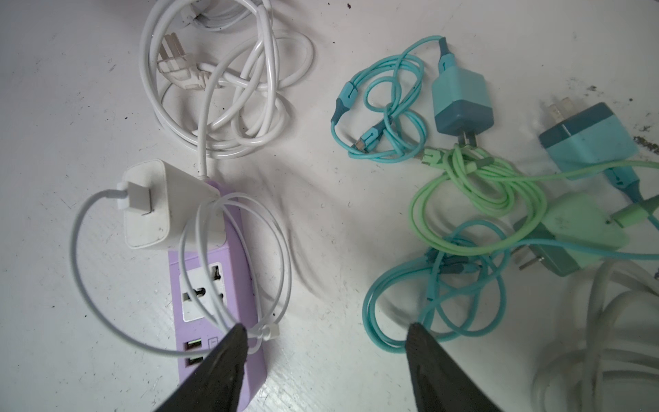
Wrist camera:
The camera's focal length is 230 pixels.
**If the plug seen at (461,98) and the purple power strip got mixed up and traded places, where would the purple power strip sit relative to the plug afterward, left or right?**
Right

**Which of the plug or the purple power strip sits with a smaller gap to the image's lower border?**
The purple power strip

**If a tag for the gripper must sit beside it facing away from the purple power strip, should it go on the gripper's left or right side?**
Right

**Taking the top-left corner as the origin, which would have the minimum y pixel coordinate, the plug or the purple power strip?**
The plug

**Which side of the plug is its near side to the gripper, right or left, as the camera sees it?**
Left

